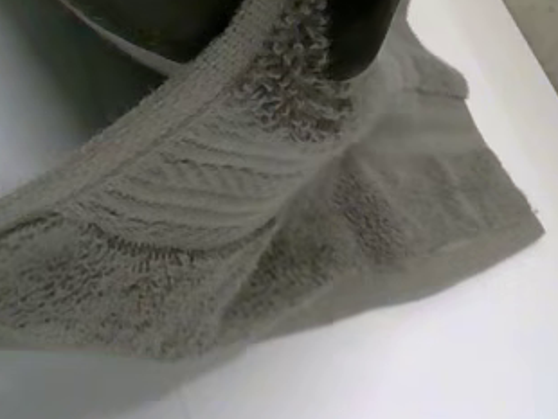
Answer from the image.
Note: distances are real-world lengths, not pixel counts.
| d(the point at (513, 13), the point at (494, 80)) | 0.194 m |
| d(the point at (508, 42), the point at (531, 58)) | 0.047 m |
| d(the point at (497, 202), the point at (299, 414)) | 0.230 m |
